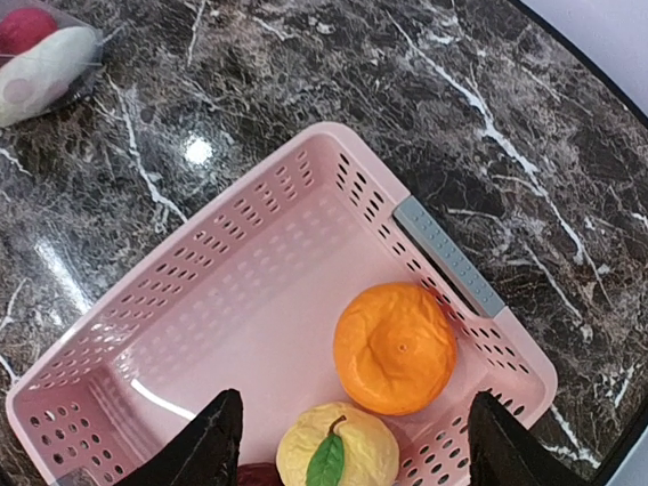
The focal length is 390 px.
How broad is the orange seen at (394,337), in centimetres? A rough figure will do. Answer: 7 centimetres
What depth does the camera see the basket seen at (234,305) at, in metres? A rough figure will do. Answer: 0.27 metres
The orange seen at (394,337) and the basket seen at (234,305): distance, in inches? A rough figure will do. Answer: 5 inches
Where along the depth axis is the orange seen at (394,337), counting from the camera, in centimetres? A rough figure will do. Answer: 22 centimetres
